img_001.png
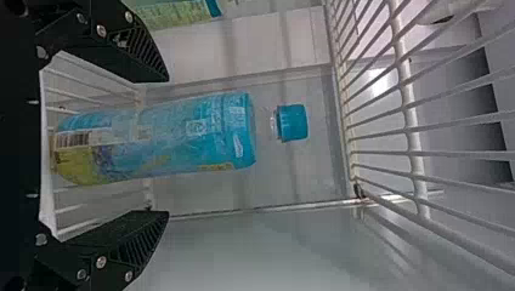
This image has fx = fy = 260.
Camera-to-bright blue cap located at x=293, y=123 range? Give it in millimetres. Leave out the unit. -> 203
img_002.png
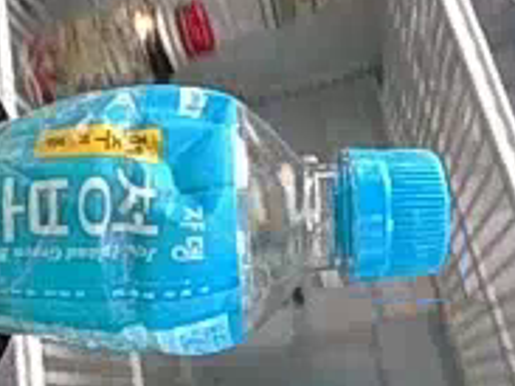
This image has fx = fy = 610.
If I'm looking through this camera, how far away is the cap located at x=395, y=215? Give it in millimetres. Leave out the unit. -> 119
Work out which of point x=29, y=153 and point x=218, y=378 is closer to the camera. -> point x=29, y=153
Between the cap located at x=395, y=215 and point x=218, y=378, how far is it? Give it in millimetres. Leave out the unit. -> 565
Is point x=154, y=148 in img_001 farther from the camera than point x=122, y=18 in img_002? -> nope
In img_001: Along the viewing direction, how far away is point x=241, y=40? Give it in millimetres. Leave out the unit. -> 376
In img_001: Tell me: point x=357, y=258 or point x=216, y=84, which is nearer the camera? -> point x=357, y=258
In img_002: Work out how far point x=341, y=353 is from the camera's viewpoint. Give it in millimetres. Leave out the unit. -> 637
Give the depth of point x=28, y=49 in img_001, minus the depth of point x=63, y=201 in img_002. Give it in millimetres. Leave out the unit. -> -33
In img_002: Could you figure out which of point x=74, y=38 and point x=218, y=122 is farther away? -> point x=74, y=38
